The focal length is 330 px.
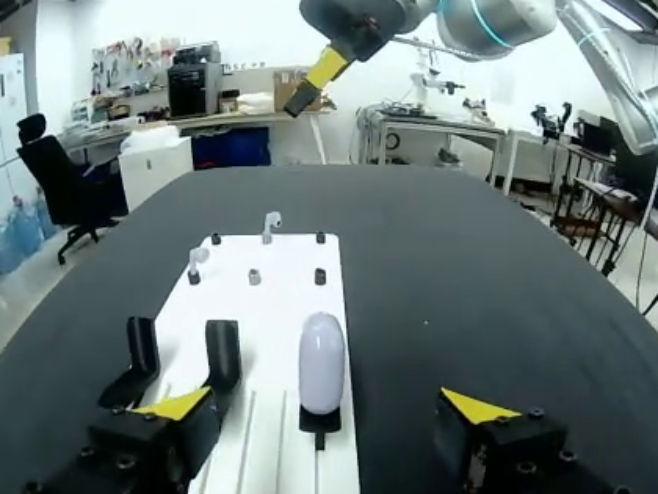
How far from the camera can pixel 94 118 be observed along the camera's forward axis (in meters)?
2.661

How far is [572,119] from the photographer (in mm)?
2626

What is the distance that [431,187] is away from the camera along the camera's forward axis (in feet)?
1.958

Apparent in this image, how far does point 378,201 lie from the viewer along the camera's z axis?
517 millimetres

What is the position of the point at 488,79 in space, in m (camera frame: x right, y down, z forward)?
(1.499, -1.627, 2.604)

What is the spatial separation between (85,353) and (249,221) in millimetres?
276

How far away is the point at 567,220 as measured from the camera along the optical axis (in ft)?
7.681

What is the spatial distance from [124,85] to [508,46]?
354.6cm

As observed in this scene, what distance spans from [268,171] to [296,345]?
1.682 ft

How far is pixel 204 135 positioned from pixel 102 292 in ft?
8.610

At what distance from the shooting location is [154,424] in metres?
0.069

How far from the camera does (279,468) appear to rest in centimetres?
14.4

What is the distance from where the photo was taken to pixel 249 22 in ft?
8.052

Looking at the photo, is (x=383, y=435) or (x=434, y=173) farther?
(x=434, y=173)

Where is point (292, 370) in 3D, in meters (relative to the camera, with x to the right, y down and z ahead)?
(-0.024, 0.081, 0.207)

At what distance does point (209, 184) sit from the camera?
0.615 metres

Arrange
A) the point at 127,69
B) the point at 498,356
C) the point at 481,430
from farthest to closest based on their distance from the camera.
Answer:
the point at 127,69, the point at 498,356, the point at 481,430

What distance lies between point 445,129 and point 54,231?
11.163ft

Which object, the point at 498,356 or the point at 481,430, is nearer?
the point at 481,430

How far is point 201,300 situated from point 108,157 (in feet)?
11.532

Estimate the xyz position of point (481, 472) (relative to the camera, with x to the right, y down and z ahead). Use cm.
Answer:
(3.8, 5.5, 6.1)

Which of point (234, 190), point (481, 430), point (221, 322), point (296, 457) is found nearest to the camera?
point (481, 430)

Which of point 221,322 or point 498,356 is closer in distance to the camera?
point 221,322
